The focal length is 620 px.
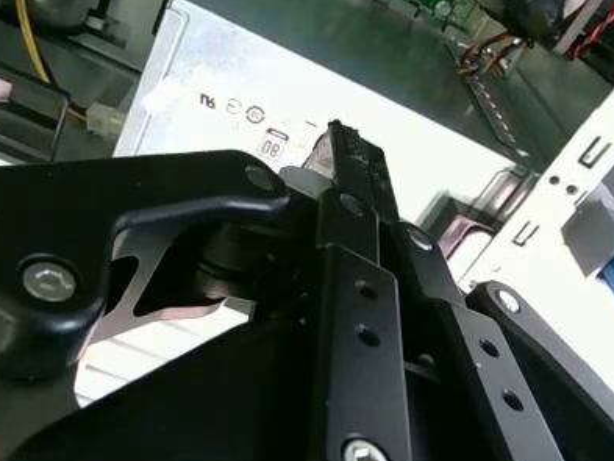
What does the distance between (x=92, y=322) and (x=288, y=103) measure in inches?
5.97

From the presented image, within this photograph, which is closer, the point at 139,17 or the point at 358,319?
the point at 358,319

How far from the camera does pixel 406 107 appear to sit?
0.702 ft

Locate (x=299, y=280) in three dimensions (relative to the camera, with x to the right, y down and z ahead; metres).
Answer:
(-0.001, 0.008, 0.103)

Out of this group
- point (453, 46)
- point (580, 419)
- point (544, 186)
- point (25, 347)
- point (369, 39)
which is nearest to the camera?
point (25, 347)

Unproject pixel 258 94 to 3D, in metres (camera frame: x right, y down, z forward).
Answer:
(-0.017, -0.047, 0.211)

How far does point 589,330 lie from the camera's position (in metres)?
0.48

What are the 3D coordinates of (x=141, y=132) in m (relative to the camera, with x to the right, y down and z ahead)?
(-0.060, -0.036, 0.221)

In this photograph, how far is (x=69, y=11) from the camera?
1.123 ft

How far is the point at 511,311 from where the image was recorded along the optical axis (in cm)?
11.3

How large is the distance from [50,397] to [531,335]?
3.05 inches

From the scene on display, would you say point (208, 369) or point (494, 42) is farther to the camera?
point (494, 42)

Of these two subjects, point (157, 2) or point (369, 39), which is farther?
point (157, 2)

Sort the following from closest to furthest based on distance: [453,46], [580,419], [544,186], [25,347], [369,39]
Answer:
1. [25,347]
2. [580,419]
3. [544,186]
4. [369,39]
5. [453,46]

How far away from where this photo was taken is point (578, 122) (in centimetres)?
21.8

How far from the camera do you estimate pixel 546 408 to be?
0.333 ft

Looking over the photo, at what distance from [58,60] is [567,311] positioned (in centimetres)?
39.0

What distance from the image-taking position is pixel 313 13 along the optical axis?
259 mm

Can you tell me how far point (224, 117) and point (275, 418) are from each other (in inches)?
6.19

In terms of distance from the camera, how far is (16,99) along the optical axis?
0.22 metres

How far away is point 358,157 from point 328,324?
72mm

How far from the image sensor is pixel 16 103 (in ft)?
0.72
